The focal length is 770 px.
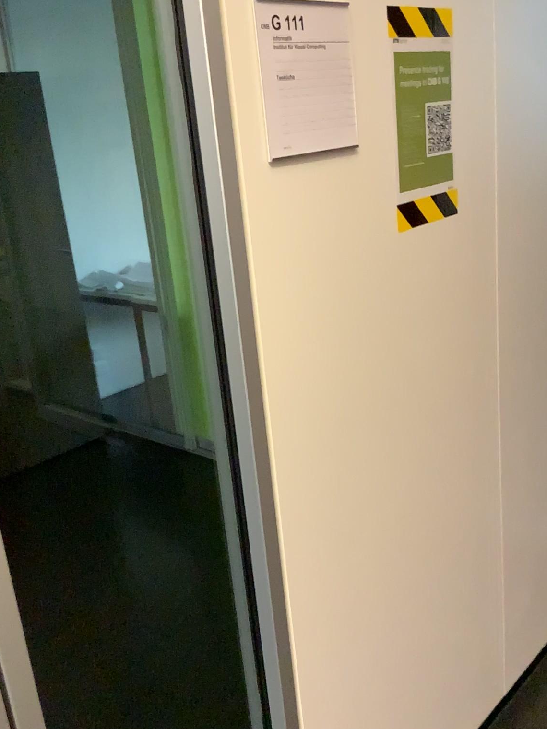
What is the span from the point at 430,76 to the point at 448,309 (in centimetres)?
45

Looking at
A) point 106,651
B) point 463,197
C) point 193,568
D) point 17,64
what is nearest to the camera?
point 463,197

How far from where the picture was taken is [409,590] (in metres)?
1.59

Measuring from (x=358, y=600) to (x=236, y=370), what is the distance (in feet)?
1.88

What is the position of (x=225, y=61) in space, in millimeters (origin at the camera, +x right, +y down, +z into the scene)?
(-64, -407, 1024)

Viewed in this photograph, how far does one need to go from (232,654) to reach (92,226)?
304 centimetres

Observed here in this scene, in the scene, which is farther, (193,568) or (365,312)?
(193,568)

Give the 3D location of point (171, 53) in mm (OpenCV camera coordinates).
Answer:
(-141, -429, 1054)

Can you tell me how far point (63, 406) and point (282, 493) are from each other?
3005mm

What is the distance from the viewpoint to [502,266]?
1.71 meters

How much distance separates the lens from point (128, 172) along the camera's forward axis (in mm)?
4360

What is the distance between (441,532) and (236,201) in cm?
93

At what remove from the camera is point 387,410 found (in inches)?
56.4

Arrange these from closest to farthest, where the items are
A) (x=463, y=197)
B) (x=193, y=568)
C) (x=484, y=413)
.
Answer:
(x=463, y=197) < (x=484, y=413) < (x=193, y=568)

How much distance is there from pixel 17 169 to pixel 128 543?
72.3 inches

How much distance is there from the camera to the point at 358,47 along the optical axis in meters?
1.22

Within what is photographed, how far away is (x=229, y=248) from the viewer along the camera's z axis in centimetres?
109

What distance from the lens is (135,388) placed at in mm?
4426

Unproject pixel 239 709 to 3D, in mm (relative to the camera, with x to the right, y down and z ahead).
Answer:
(-93, 960, 2162)

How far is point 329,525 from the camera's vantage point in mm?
1359

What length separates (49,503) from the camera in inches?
137

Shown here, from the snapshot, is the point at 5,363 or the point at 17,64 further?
the point at 17,64

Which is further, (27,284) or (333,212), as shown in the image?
(27,284)
